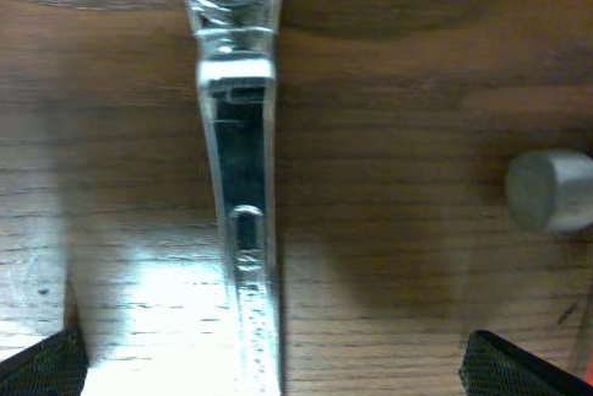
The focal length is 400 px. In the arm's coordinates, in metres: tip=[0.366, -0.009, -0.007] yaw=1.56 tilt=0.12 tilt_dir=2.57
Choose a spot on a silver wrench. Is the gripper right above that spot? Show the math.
Silver wrench: at (233, 23)
Spot straight below the gripper: (268, 357)
Gap right in the picture: about -0.006 m
Gap up in the picture: about 0.073 m
Picture right, in the arm's axes = (cos(yaw), sin(yaw)) = (cos(1.56), sin(1.56)) = (0.011, 1.000)
Picture up, in the arm's axes = (-sin(yaw), cos(yaw)) = (-1.000, 0.011)
Move = gap right * picture right + gap up * picture up = -0.006 * (0.011, 1.000) + 0.073 * (-1.000, 0.011) = (-0.073, -0.005) m
New position = tip + move = (0.366, -0.009) + (-0.073, -0.005) = (0.293, -0.014) m
Distance to move = sqrt((-0.073)^2 + (-0.005)^2) = 0.073 m
Lined up (within 0.02 m)? 0.073 >= 0.02, so no
